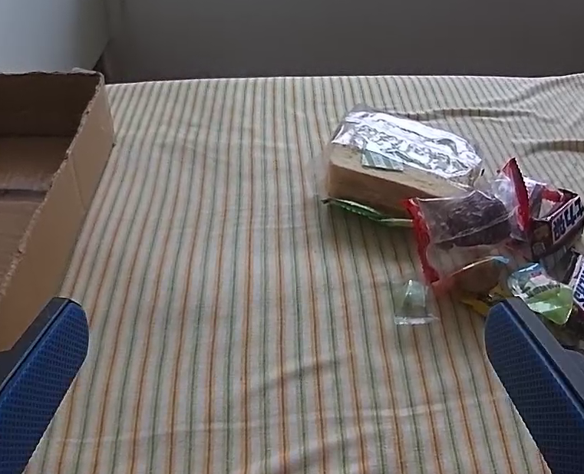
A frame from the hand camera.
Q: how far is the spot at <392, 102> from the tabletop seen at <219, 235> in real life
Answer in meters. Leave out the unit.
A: 0.223
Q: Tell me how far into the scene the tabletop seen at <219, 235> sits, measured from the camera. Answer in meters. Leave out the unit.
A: 0.310
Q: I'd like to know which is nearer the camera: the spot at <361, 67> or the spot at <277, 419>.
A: spot at <277, 419>
